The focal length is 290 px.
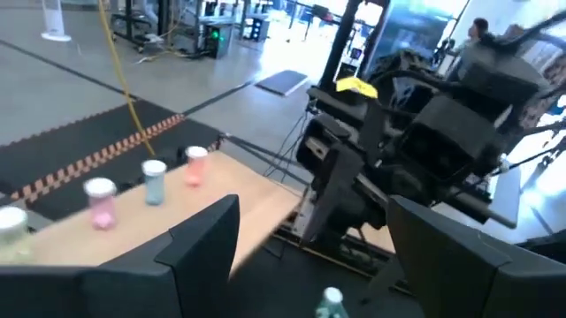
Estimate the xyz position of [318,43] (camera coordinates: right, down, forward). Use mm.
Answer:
(648, -2294, 5532)

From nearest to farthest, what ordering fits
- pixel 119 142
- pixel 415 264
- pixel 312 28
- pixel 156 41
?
pixel 415 264 < pixel 119 142 < pixel 156 41 < pixel 312 28

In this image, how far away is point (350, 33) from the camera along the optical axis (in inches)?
39.52

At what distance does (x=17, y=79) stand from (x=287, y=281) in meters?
3.139

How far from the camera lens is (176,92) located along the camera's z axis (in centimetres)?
307.4

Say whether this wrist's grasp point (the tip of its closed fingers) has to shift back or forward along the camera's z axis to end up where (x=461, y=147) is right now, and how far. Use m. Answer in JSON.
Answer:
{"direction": "forward", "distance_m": 0.087}

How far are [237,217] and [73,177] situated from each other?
2.042 m

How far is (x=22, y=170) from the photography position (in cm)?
164.7

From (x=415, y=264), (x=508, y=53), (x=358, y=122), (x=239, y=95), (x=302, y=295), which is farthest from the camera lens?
(x=239, y=95)

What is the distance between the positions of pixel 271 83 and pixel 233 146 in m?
1.859

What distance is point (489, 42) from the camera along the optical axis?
9.34 inches

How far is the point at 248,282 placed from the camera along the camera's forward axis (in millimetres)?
507

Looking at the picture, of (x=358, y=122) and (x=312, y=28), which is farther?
(x=312, y=28)

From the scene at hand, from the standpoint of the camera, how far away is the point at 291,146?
273.7 cm

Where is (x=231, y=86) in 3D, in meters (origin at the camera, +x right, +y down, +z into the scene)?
(-0.682, -0.958, 3.611)

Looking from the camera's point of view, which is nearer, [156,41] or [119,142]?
[119,142]

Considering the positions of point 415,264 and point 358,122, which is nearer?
point 415,264

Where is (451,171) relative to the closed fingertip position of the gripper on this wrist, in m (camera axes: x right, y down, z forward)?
(0.112, -0.012, 0.100)

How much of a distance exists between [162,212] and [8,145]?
2.103 m

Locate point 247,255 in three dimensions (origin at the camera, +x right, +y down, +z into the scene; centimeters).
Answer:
(-5.0, 12.2, 37.4)

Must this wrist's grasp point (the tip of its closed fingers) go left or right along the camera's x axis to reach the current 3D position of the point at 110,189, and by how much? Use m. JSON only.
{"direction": "left", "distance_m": 0.209}

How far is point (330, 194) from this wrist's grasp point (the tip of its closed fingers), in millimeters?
117

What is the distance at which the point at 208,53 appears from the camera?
437.9 centimetres

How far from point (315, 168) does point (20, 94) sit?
117.51 inches

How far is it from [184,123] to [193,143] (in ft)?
1.076

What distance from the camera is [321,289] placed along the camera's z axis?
0.533m

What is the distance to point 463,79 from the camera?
0.740 feet
